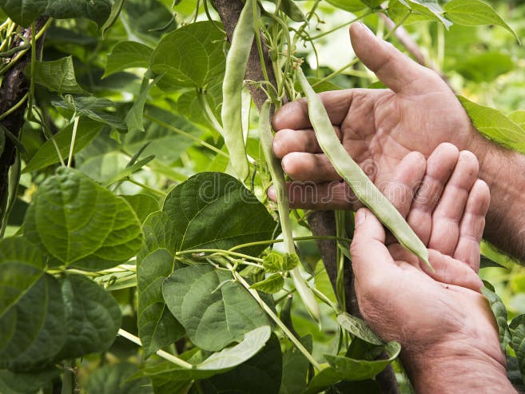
dist the green leaf at (152, 284) to the plant stem at (276, 320): 3.9 inches
longer object the green leaf at (152, 284) vs the green bean pod at (284, 208): the green bean pod
the green leaf at (152, 284) depth value: 25.5 inches
the green bean pod at (284, 208) z distance from camera: 27.9 inches
